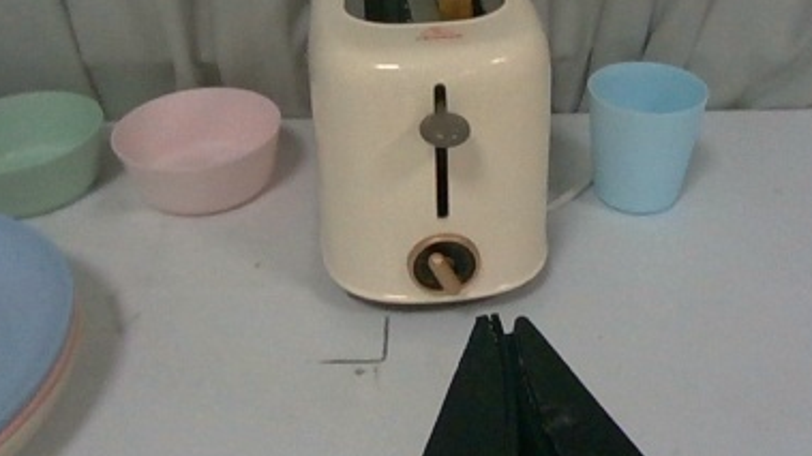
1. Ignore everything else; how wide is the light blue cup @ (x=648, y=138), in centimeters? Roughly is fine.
7 centimeters
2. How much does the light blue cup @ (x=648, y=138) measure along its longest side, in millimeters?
105 millimeters
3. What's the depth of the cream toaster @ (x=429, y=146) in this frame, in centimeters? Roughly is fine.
43 centimeters
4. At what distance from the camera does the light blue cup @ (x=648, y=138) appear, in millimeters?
535 millimeters
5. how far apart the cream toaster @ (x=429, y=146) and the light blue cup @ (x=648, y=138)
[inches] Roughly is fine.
7 inches
